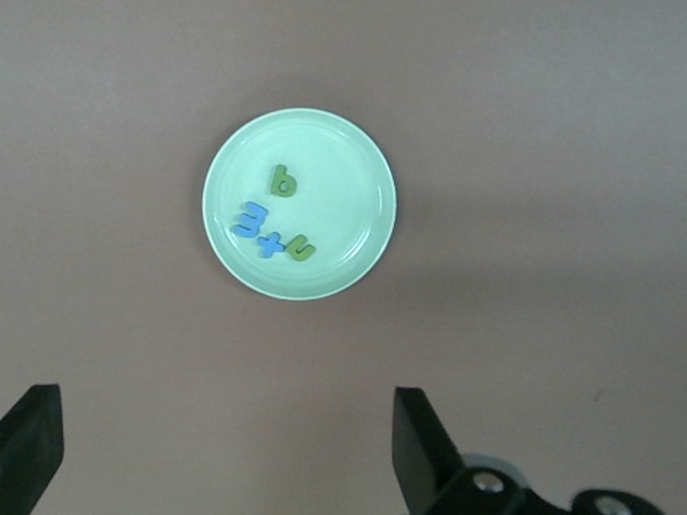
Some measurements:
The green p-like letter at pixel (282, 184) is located 0.448 metres from the end effector's fingertips.
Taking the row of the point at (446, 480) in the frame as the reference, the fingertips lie above it.
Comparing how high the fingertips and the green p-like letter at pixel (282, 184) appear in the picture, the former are lower.
